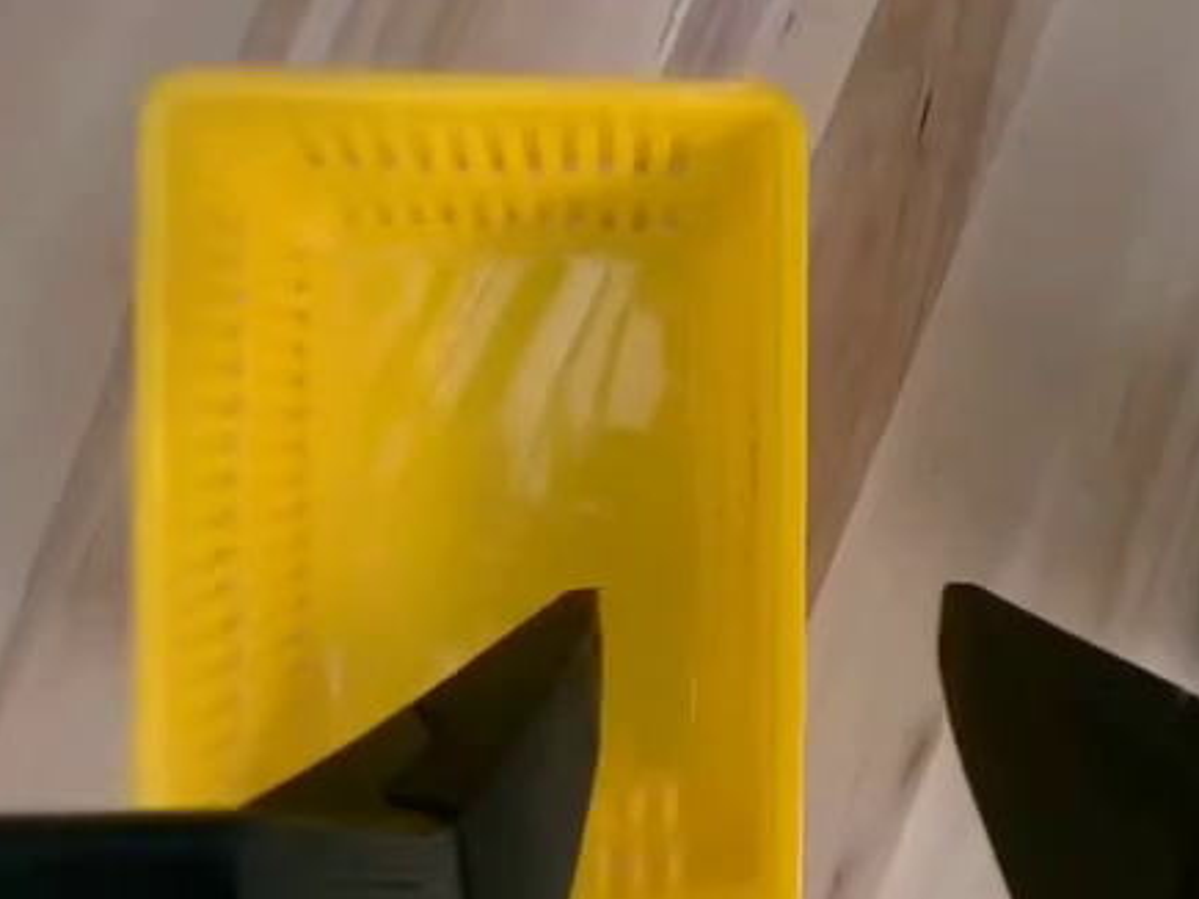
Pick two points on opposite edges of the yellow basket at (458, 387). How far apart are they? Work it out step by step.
True size ~ 11.7 cm
Opposite edges: (135, 511), (802, 517)
Apparent size = sqrt((802 - 135)**2 + (517 - 511)**2) = 667 px
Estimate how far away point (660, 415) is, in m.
0.223
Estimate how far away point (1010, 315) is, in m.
0.233
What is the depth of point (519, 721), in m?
0.070
